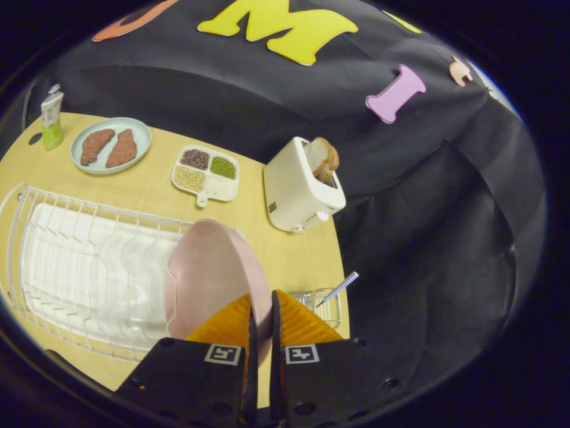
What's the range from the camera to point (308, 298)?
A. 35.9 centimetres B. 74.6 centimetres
A
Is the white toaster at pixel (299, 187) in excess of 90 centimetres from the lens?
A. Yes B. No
B
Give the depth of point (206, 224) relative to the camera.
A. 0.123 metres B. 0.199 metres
B
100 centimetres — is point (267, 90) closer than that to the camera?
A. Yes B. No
A
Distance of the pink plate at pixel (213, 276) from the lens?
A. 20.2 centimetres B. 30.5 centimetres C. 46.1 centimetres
A
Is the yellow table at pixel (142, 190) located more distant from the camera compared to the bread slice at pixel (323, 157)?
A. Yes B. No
B
